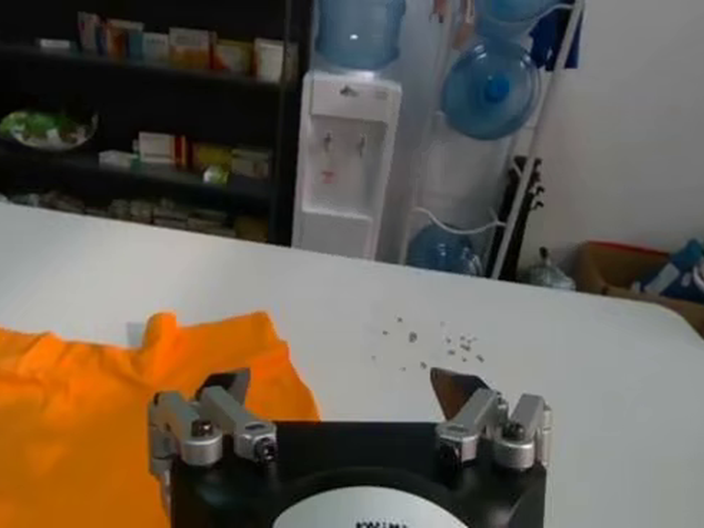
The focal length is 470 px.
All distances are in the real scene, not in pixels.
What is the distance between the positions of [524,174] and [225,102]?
1.120 meters

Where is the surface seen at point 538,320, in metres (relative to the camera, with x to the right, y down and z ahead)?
(0.216, 0.066, 0.561)

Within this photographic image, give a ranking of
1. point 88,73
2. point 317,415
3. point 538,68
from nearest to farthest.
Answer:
point 317,415 < point 538,68 < point 88,73

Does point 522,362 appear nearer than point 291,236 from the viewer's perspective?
Yes

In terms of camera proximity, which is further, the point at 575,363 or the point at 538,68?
the point at 538,68

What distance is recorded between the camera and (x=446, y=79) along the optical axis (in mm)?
1450

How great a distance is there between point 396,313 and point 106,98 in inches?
71.15

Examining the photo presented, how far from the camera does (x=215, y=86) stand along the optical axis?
1768 mm

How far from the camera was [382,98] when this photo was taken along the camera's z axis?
55.54 inches

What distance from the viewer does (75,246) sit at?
0.571 metres

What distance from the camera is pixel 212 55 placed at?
1653mm

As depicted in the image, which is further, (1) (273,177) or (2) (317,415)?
(1) (273,177)

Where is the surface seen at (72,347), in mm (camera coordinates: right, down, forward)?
(-258, 77, 414)

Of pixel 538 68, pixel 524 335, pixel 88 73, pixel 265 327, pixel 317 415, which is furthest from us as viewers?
pixel 88 73

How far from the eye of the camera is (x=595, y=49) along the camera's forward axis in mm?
1655

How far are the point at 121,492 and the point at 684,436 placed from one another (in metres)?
0.464

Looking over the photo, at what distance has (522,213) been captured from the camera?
1802 mm

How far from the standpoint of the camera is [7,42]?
1658 millimetres

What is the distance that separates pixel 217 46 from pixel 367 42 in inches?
22.85

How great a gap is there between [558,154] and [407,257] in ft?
2.252

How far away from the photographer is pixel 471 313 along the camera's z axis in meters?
0.554

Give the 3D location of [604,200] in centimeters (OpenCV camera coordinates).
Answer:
(98.7, -25.0, 191.0)

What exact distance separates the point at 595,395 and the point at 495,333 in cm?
11.1
